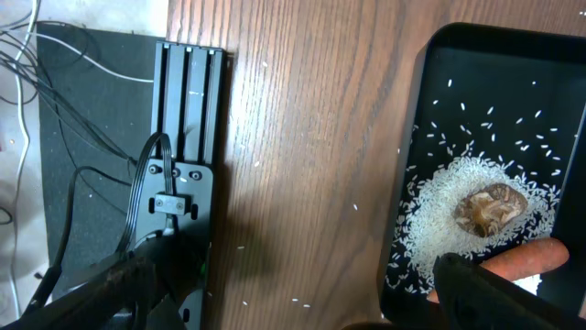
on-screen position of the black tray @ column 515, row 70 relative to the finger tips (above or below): Above
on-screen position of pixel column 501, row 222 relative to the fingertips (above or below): Above
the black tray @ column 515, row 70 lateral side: Right
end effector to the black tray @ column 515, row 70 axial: 21.0 cm
